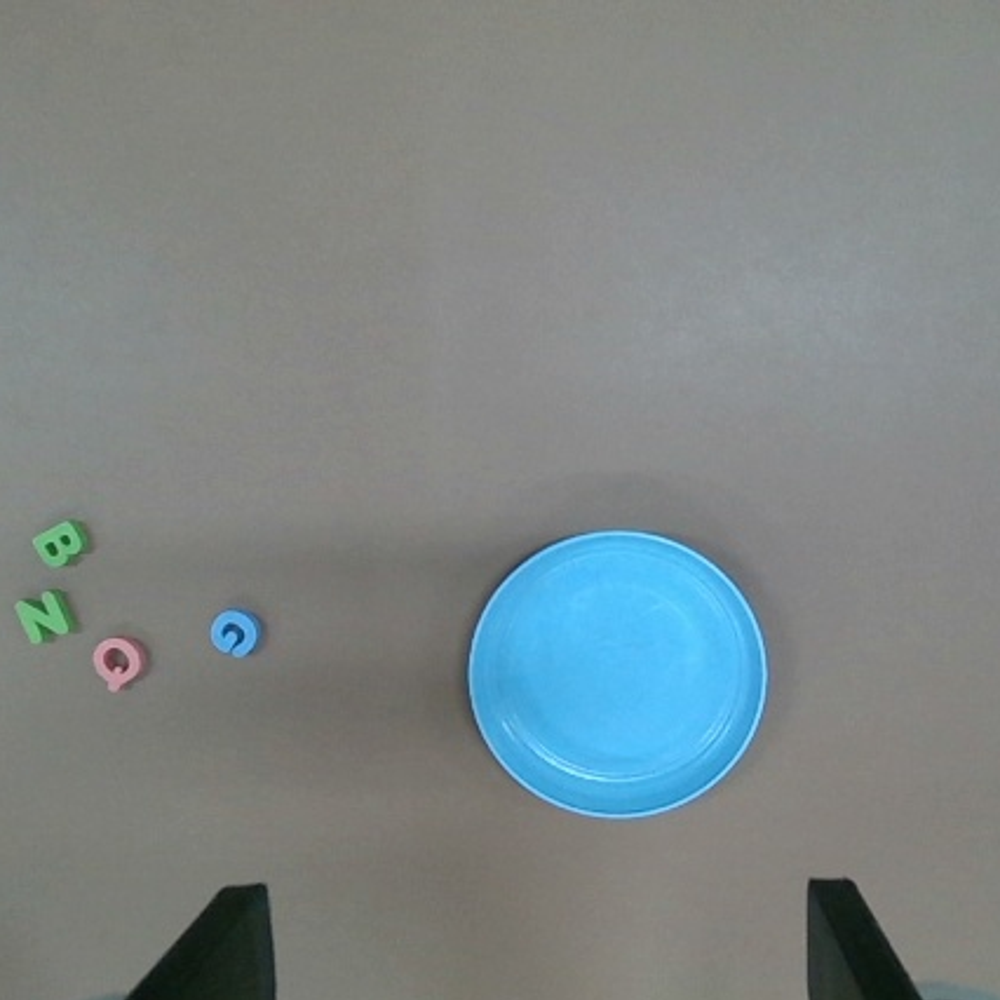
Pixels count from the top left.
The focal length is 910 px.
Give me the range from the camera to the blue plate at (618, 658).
62.2 cm
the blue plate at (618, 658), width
19.7 cm
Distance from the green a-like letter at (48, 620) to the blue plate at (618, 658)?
39.4 cm
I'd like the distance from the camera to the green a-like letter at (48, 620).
62.2 cm
